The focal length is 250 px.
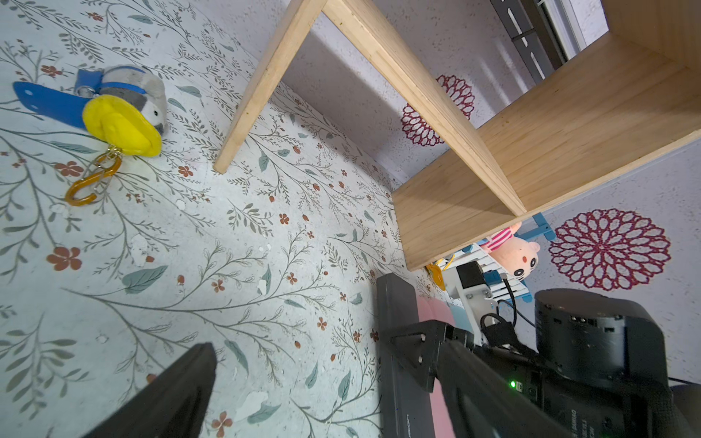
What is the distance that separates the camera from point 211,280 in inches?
9.31

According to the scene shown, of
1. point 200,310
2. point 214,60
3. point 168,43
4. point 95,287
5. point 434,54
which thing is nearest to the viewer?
point 95,287

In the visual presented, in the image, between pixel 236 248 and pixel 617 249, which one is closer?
pixel 236 248

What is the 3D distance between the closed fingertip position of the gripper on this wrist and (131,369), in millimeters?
170

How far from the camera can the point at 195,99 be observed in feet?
1.114

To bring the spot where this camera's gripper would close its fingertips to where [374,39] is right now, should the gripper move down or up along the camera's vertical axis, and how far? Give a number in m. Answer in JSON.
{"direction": "up", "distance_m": 0.186}

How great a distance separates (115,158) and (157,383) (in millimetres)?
228

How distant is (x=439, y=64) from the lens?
54.8cm

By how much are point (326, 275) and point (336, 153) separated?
269 mm

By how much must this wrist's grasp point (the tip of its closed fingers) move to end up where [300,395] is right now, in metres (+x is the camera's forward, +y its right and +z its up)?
(0.146, -0.033, -0.114)

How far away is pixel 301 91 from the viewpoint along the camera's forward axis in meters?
0.593

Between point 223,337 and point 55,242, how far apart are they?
0.459 ft

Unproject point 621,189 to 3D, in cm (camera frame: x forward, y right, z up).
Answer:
(64.7, 76.1, 6.8)

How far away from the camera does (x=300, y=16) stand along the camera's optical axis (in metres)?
0.190

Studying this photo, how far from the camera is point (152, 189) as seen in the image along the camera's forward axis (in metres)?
0.239

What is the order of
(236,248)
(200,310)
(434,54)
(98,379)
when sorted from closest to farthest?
(98,379) → (200,310) → (236,248) → (434,54)

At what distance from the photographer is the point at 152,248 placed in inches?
8.53

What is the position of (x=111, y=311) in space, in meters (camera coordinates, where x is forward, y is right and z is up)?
(0.181, -0.163, -0.065)

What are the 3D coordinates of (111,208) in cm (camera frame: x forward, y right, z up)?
(21.0, -19.0, 0.7)

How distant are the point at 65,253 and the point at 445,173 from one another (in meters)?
0.554

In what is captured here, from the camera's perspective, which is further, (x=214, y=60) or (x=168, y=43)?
(x=214, y=60)

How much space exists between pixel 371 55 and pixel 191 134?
23.1cm

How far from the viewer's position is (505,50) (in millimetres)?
517

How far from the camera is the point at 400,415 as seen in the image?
27.9 centimetres

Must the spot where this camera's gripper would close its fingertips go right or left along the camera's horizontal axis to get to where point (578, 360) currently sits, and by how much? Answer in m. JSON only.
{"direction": "right", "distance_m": 0.201}

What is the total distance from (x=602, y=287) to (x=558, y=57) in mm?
543
